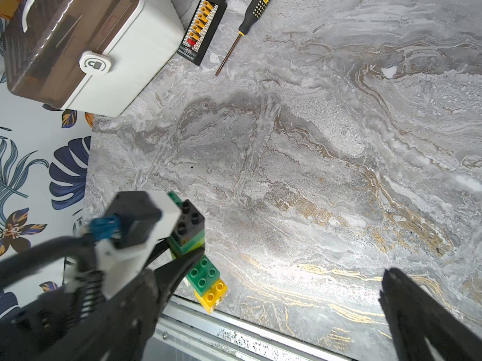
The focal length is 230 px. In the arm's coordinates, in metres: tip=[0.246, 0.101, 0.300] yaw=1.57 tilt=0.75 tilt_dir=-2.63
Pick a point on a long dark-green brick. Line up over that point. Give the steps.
Long dark-green brick: pixel (204, 271)
Where the gripper would land: (353, 217)
Gap right in the image ≈ -0.173 m
Gap up in the image ≈ -0.061 m
Image right, in the arm's axes = (cos(yaw), sin(yaw)) = (cos(1.57), sin(1.57)) = (0.001, 1.000)
Image up, in the arm's axes = (-sin(yaw), cos(yaw)) = (-1.000, 0.001)
Move = gap right × image right + gap up × image up = -0.173 × (0.001, 1.000) + (-0.061) × (-1.000, 0.001) = (0.061, -0.173) m
New position = tip + move = (0.246, 0.101) + (0.061, -0.173) = (0.307, -0.072) m
Length of the move = √(0.061² + (-0.173)²) = 0.183 m
Lined up before moving (within 0.02 m)? 0.183 ≥ 0.02, so no
